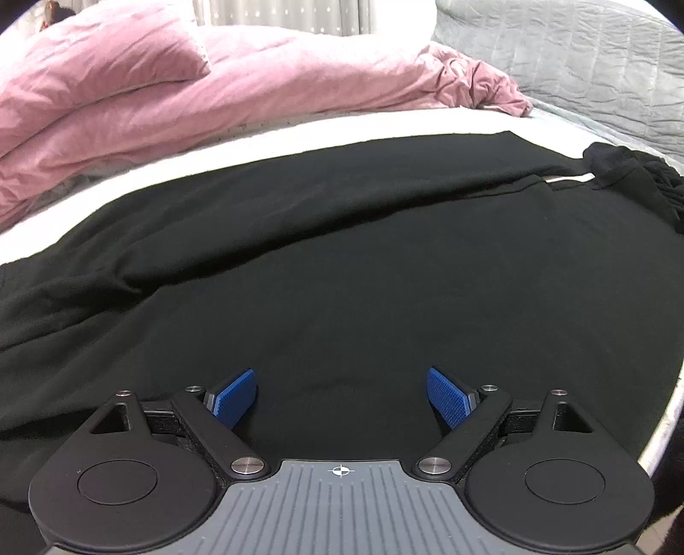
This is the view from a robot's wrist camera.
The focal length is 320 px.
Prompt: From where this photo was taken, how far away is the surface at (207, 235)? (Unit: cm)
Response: 22.1 centimeters

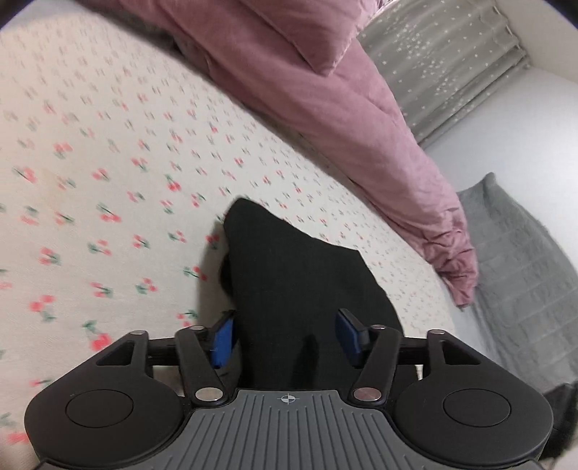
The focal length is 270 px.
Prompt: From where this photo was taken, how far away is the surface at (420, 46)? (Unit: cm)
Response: 160.9 centimeters

